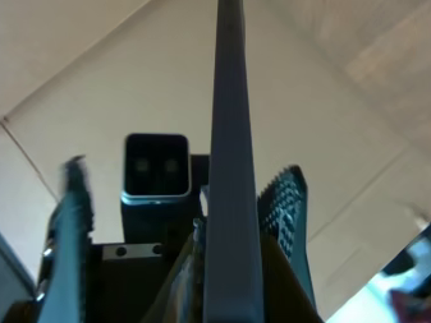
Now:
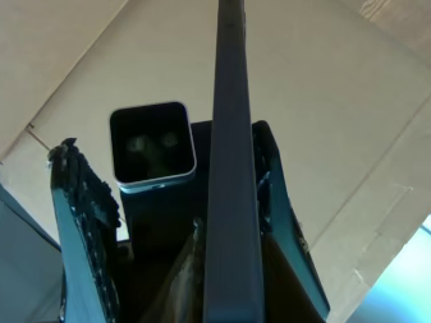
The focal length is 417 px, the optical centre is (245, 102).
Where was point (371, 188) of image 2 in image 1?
[327, 238]
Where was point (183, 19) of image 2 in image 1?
[178, 45]
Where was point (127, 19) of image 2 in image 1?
[123, 34]
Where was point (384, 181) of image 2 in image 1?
[340, 234]
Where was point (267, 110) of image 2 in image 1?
hidden
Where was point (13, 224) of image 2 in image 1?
out of view
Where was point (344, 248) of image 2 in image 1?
hidden
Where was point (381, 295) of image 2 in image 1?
out of view
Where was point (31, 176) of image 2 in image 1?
out of view
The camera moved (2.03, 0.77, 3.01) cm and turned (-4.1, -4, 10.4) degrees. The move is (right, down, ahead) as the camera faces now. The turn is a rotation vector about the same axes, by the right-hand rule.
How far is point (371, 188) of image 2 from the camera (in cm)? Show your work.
In image 1: (327, 238)
Lens distortion: small
Corrected for the turn = (327, 238) rotated by (4.1, 4, -10.4) degrees = (376, 188)
Shift in x = 376 - 371 = 5 px, too small to triangulate
Depth ≈ 87.7 cm
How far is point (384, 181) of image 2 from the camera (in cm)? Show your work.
In image 1: (340, 234)
Lens distortion: small
Corrected for the turn = (340, 234) rotated by (4.1, 4, -10.4) degrees = (389, 182)
Shift in x = 389 - 384 = 5 px, too small to triangulate
Depth ≈ 87.6 cm
